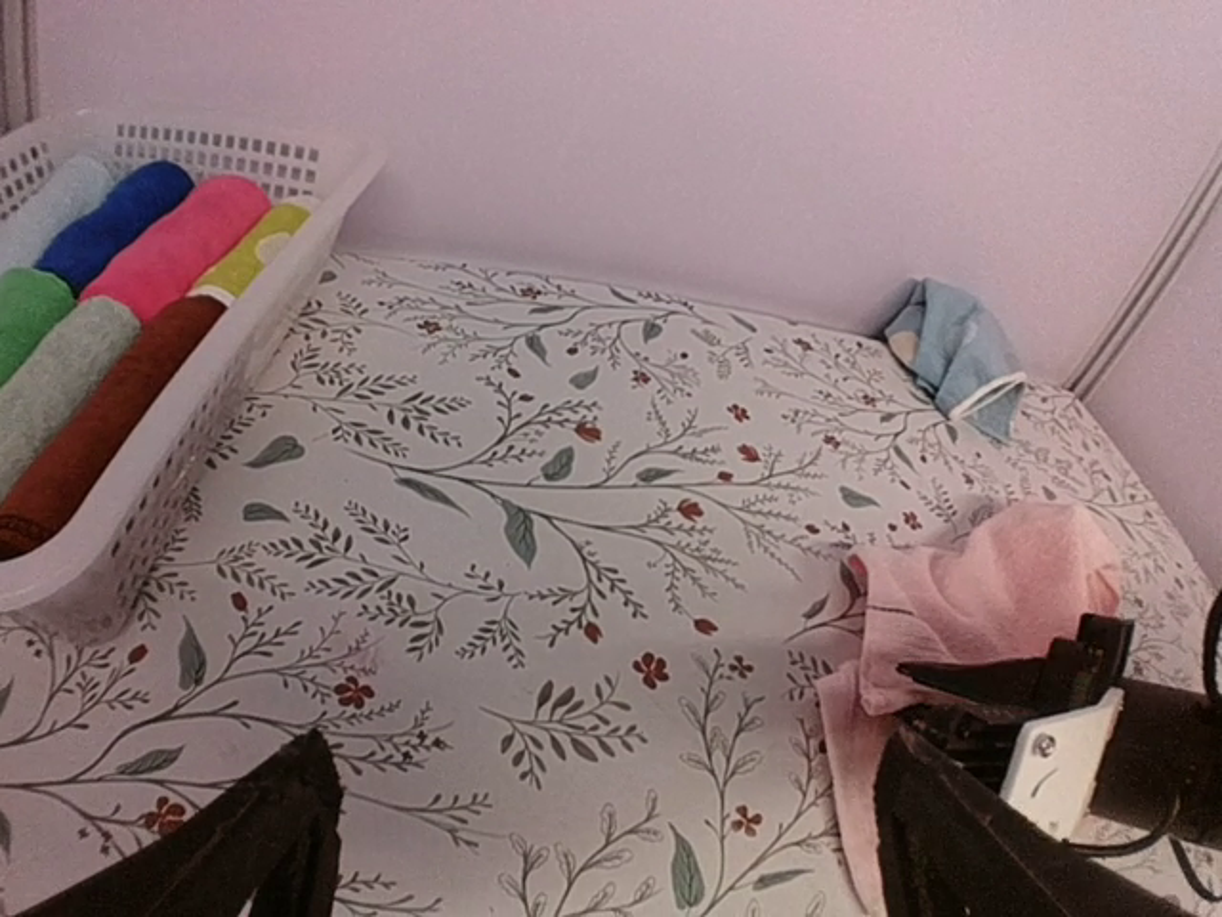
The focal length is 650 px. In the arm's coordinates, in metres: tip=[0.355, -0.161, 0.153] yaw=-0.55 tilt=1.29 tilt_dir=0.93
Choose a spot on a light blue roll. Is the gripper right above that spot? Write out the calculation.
Light blue roll: pixel (79, 186)
Spot straight below the gripper: (482, 896)
Offset right in the picture: about -0.319 m
Offset up in the picture: about 0.289 m
Picture right, in the arm's axes = (cos(yaw), sin(yaw)) = (cos(-0.55), sin(-0.55)) = (0.853, -0.523)
Picture up, in the arm's axes = (-sin(yaw), cos(yaw)) = (0.523, 0.853)
Move = offset right * picture right + offset up * picture up = -0.319 * (0.853, -0.523) + 0.289 * (0.523, 0.853) = (-0.121, 0.413) m
Goal = tip + move = (0.355, -0.161) + (-0.121, 0.413) = (0.234, 0.252) m
Length of the move = sqrt((-0.121)^2 + 0.413^2) = 0.430 m
Lined up (within 0.02 m)? 0.430 >= 0.02, so no
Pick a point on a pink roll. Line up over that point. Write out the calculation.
Pink roll: pixel (155, 272)
Spot straight below the gripper: (482, 896)
Offset right in the picture: about -0.209 m
Offset up in the picture: about 0.216 m
Picture right, in the arm's axes = (cos(yaw), sin(yaw)) = (cos(-0.55), sin(-0.55)) = (0.853, -0.523)
Picture up, in the arm's axes = (-sin(yaw), cos(yaw)) = (0.523, 0.853)
Move = offset right * picture right + offset up * picture up = -0.209 * (0.853, -0.523) + 0.216 * (0.523, 0.853) = (-0.065, 0.294) m
Goal = tip + move = (0.355, -0.161) + (-0.065, 0.294) = (0.290, 0.133) m
Length of the move = sqrt((-0.065)^2 + 0.294^2) = 0.301 m
Lined up already (within 0.02 m)? 0.301 >= 0.02, so no
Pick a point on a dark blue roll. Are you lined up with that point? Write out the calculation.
Dark blue roll: pixel (155, 190)
Spot straight below the gripper: (482, 896)
Offset right in the picture: about -0.264 m
Offset up in the picture: about 0.301 m
Picture right, in the arm's axes = (cos(yaw), sin(yaw)) = (cos(-0.55), sin(-0.55)) = (0.853, -0.523)
Picture up, in the arm's axes = (-sin(yaw), cos(yaw)) = (0.523, 0.853)
Move = offset right * picture right + offset up * picture up = -0.264 * (0.853, -0.523) + 0.301 * (0.523, 0.853) = (-0.068, 0.395) m
Goal = tip + move = (0.355, -0.161) + (-0.068, 0.395) = (0.287, 0.234) m
Length of the move = sqrt((-0.068)^2 + 0.395^2) = 0.401 m
Lined up (within 0.02 m)? 0.401 >= 0.02, so no
